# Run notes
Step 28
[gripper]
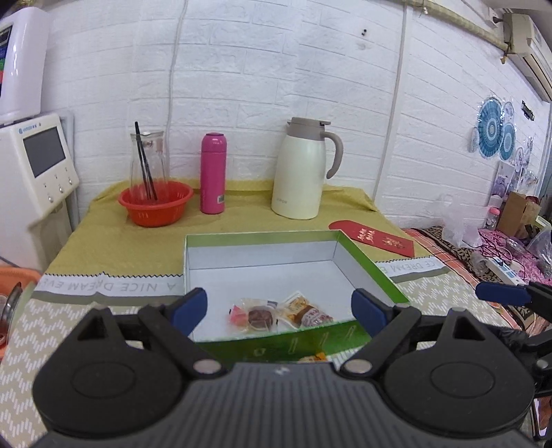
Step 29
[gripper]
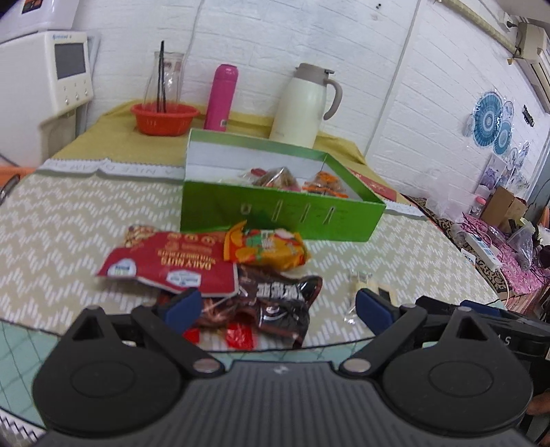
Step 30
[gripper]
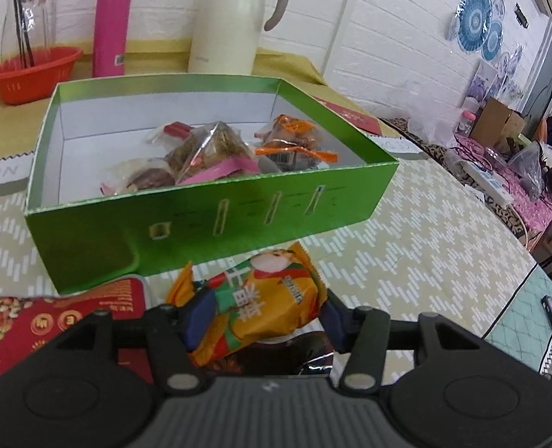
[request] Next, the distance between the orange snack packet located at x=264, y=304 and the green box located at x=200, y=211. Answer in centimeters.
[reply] 7.0
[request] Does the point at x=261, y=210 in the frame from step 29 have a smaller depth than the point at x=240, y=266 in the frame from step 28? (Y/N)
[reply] Y.
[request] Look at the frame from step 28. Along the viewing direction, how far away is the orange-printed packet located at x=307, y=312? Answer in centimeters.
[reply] 33.4
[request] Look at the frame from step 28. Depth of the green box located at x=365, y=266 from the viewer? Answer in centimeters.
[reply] 40.6
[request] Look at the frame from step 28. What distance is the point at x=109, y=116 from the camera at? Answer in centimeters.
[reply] 51.6
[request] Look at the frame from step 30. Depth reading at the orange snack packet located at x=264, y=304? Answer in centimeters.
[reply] 12.5
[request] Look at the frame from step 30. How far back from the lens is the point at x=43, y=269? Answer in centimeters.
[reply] 15.8
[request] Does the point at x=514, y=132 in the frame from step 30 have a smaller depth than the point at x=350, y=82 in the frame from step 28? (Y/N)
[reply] N.
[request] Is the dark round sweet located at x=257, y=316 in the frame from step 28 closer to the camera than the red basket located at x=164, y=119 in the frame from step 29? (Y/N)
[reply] Y.
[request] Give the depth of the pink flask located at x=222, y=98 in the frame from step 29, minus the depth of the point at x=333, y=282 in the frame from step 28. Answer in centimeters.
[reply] 15.1
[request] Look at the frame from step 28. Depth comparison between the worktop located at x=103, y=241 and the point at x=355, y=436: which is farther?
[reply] worktop located at x=103, y=241
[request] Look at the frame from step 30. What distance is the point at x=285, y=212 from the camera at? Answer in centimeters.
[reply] 21.0
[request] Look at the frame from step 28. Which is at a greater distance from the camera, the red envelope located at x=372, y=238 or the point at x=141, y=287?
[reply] red envelope located at x=372, y=238
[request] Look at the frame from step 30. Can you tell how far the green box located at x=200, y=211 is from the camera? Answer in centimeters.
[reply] 16.7
